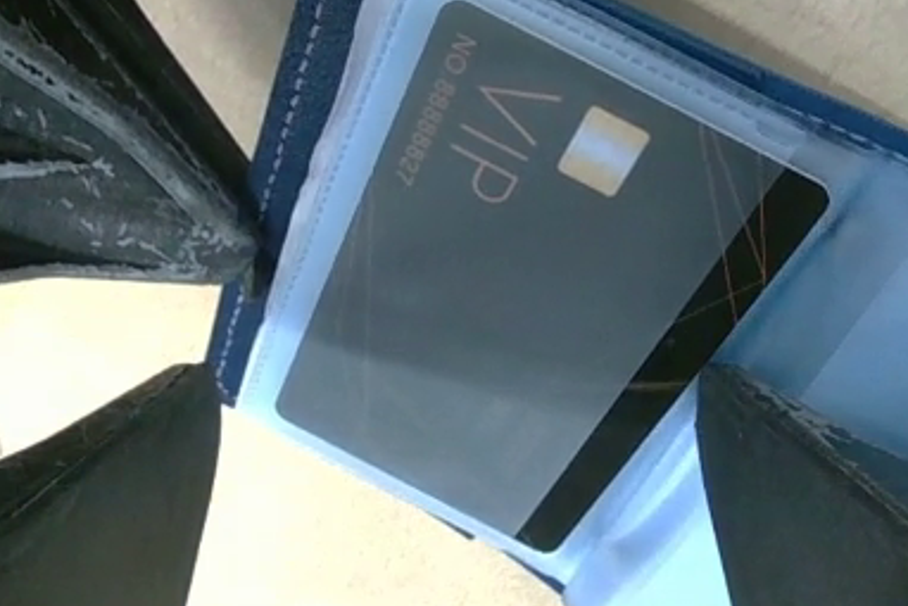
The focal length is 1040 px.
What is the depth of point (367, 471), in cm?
17.4
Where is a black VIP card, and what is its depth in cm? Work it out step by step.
Pixel: (576, 234)
Endpoints: (361, 202), (692, 374)
Size in the image = √((692 − 361)² + (374 − 202)²) = 373 px
Actual size ≈ 5.2 cm
Distance = focal length × actual size ÷ size in the image = 1040 × 5.2 ÷ 373 = 14.5 cm
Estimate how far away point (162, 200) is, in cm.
14.3
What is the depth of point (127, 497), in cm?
10.7
